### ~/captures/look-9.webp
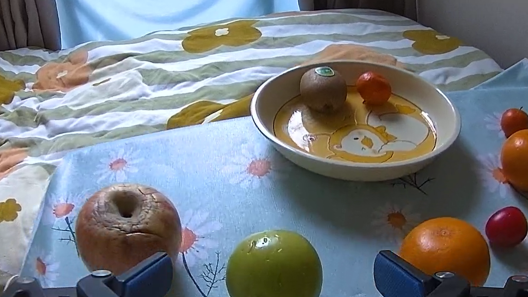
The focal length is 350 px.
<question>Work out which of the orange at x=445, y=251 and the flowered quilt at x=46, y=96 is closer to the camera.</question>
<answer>the orange</answer>
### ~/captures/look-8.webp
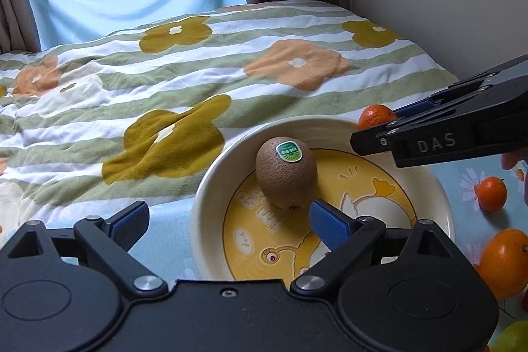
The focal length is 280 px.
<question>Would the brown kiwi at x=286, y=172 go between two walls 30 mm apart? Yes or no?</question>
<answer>no</answer>
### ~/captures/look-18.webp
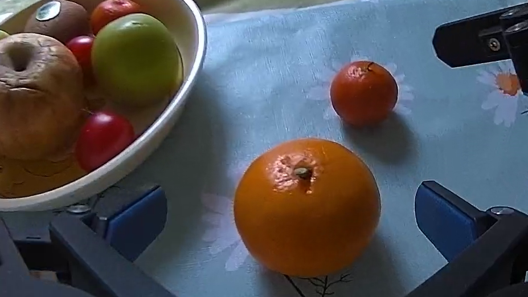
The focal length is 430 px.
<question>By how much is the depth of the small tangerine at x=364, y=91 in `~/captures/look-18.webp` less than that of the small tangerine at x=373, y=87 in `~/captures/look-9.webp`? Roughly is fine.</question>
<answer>124 mm</answer>
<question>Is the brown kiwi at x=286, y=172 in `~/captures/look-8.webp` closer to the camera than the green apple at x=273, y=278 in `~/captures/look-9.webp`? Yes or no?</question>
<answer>no</answer>
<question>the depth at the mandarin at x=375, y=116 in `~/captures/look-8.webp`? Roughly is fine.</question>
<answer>183 mm</answer>
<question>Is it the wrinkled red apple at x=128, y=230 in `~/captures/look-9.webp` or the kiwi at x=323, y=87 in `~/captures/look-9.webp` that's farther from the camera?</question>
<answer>the kiwi</answer>
